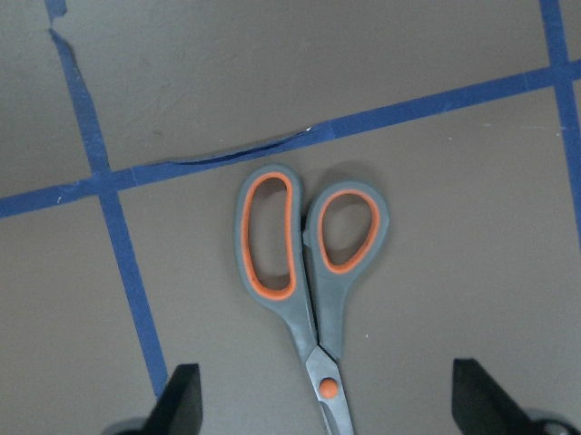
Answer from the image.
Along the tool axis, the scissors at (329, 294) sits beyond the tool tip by 6 centimeters.
